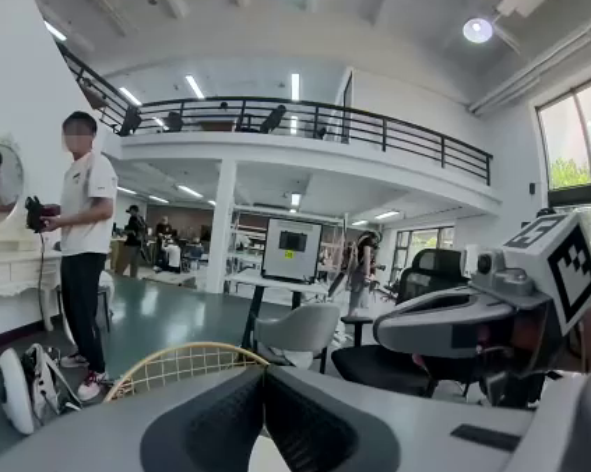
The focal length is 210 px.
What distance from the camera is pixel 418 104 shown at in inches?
148.46

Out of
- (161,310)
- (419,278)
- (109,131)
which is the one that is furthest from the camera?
(109,131)

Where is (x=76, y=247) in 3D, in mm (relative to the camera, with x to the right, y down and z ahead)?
(-1173, 29, 784)

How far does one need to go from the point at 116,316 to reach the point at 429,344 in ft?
8.946

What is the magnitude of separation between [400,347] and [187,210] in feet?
22.163

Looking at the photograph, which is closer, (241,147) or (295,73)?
(241,147)

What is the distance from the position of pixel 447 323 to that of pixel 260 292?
1.479 meters

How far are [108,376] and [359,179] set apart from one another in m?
4.095

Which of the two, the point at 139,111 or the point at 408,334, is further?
the point at 139,111

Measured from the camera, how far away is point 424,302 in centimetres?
18.6

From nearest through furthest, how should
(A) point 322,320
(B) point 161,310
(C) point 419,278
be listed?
1. (A) point 322,320
2. (C) point 419,278
3. (B) point 161,310

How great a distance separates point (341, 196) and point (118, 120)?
5.312 metres

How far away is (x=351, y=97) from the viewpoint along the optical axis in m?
3.833

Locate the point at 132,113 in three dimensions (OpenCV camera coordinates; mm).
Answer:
(-3428, -2819, 3530)

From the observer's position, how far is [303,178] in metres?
4.506

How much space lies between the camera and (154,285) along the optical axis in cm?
311.4

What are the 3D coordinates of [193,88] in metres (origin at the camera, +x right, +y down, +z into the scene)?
(-2.823, -4.460, 5.216)

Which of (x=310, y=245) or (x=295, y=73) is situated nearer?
(x=310, y=245)

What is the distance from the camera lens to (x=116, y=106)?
10.687ft

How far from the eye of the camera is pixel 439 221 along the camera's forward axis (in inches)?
217.76

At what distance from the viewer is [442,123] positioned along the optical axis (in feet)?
12.286

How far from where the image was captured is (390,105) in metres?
3.735

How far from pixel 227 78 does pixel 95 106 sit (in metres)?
3.608
